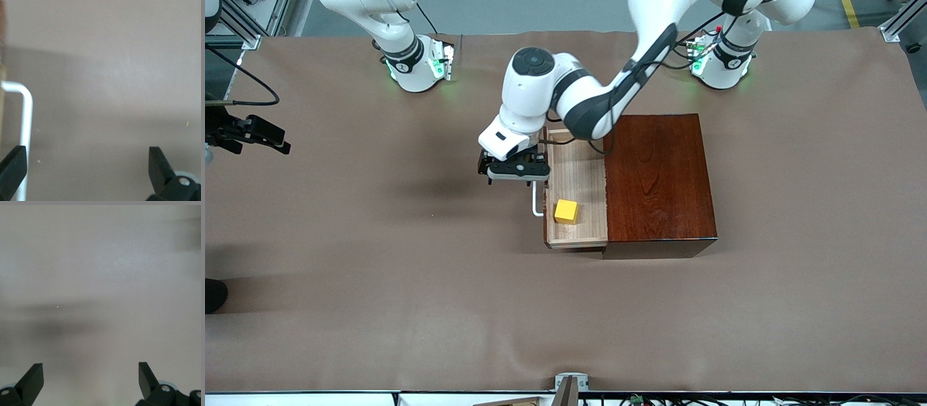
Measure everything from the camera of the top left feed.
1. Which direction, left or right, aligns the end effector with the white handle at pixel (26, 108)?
left
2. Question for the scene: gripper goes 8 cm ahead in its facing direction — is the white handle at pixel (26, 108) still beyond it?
Yes
